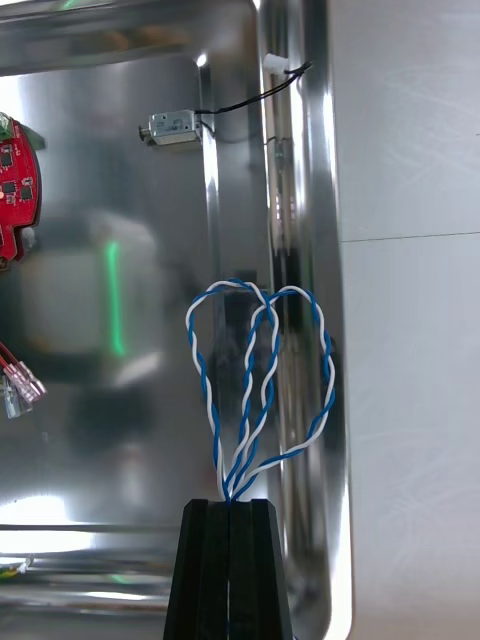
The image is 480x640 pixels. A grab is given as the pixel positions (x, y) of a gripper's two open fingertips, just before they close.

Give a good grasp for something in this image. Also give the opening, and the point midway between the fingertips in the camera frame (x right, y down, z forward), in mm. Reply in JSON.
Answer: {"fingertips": [[175, 97], [180, 166]], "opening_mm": 33, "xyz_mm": [-26, -90, 189]}

